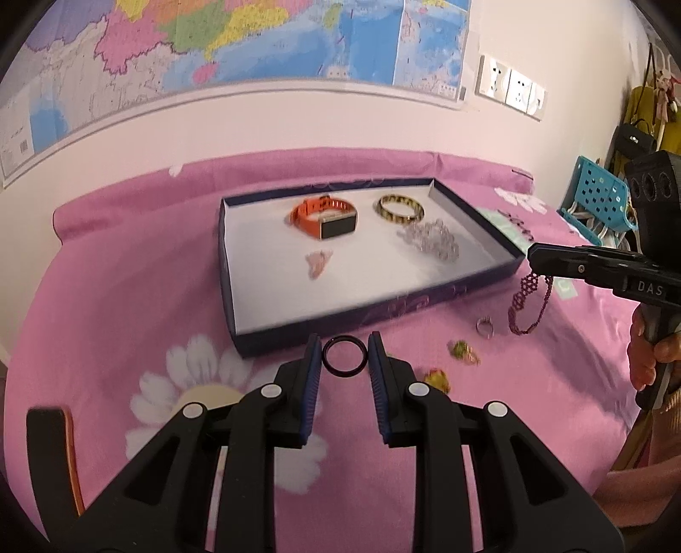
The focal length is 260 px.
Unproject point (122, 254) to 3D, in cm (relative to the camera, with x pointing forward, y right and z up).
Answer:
(21.9, -25.2, 2.3)

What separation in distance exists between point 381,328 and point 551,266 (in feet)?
0.45

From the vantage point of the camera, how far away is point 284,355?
172mm

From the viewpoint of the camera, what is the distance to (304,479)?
0.371 feet

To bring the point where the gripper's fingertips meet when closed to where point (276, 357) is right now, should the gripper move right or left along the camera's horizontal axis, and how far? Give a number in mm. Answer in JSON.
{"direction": "left", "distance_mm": 45}

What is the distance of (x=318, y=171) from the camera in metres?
0.37

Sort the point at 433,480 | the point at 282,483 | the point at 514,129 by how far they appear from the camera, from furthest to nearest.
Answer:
the point at 514,129
the point at 282,483
the point at 433,480

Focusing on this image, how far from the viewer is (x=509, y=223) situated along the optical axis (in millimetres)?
349

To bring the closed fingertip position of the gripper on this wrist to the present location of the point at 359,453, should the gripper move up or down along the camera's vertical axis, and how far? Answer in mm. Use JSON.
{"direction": "down", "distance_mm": 71}

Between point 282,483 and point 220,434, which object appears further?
point 282,483

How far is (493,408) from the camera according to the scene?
0.212ft

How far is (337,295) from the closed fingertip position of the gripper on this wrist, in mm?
88

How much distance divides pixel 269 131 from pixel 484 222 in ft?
1.05

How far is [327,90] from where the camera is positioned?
31.0cm

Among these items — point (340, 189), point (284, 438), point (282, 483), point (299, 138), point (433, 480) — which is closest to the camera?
point (433, 480)

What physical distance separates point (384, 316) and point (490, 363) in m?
0.10

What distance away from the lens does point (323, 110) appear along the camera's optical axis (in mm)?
331

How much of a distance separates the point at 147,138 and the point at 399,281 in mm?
394

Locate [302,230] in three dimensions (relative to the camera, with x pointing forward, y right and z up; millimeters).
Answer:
(275, -43, 47)

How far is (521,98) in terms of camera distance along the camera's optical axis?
0.37 meters

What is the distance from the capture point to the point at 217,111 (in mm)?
280

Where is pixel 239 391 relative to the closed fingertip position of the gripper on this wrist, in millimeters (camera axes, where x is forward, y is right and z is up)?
(18, -67, -41)

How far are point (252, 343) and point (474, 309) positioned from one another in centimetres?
19.0

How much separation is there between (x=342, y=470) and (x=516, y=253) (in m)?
0.27

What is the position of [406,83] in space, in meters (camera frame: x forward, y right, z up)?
(0.327, 0.101, 0.306)

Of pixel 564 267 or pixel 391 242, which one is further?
pixel 391 242

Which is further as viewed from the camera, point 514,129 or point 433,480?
point 514,129
